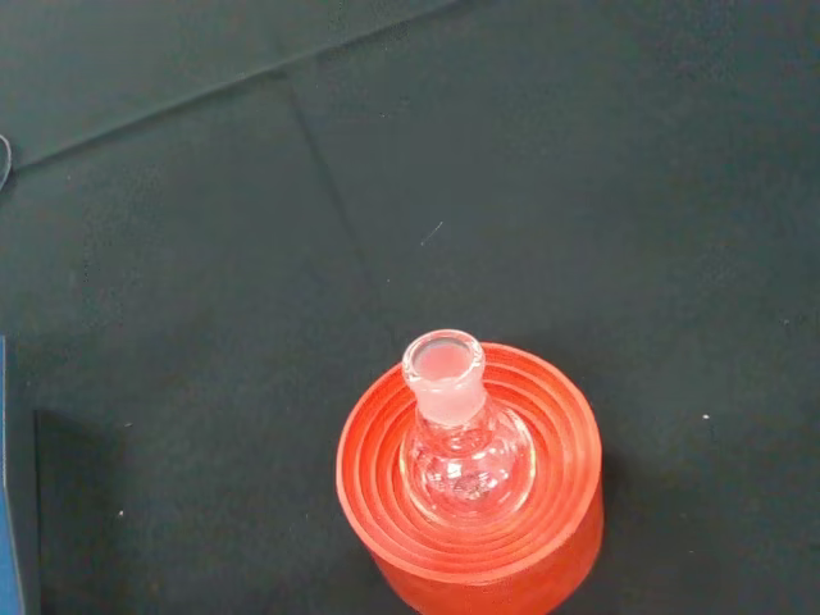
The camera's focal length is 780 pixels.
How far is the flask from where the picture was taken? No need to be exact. Its depth is about 26 centimetres.
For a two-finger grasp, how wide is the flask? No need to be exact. Roughly 4 centimetres.
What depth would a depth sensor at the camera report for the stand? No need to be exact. That's 28 centimetres.
